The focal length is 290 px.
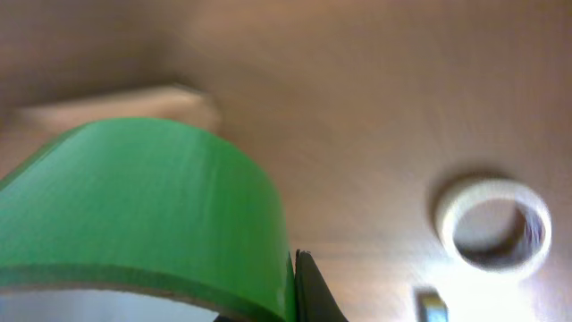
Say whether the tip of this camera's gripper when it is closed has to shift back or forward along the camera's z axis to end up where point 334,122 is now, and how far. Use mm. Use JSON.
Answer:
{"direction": "forward", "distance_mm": 202}

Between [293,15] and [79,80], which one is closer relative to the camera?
[293,15]

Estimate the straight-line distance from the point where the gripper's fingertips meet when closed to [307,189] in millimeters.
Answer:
218

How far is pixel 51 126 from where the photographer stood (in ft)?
1.166

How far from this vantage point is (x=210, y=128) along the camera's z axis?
320 mm

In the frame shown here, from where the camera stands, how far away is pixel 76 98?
1.130ft

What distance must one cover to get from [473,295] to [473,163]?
0.457 ft

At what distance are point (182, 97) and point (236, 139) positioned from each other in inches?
2.99

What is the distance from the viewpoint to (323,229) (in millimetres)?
315

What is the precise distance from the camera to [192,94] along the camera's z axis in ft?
1.045

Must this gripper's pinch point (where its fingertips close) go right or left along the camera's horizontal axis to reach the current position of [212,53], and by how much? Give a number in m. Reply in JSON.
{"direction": "left", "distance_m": 0.076}

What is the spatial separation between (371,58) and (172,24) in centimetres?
21.3

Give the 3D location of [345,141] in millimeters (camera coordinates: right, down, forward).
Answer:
(64, -19, 298)

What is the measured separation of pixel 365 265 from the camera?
313mm

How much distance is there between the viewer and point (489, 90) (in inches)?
10.56

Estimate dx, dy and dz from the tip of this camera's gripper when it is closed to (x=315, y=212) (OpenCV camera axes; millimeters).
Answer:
(34, 22, 219)

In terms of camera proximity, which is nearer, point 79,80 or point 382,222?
point 382,222

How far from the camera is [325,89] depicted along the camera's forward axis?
294 millimetres

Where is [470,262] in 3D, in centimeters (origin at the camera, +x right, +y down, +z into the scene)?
(18.8, 10.3, 28.8)

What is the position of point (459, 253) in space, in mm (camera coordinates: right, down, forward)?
(177, 94, 288)

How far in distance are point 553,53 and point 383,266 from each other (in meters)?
0.253

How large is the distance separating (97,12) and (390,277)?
0.437 metres

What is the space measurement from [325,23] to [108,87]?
25.5cm

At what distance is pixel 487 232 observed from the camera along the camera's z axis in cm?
28.6

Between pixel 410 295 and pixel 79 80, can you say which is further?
pixel 79 80
